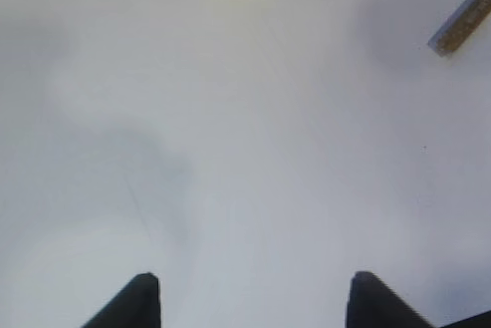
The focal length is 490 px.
Input: How far would the fingers have to move in a straight line to touch the gold pen seen at (483, 2)?
Options: 11.7 inches | 25.0 inches
Output: 11.7 inches
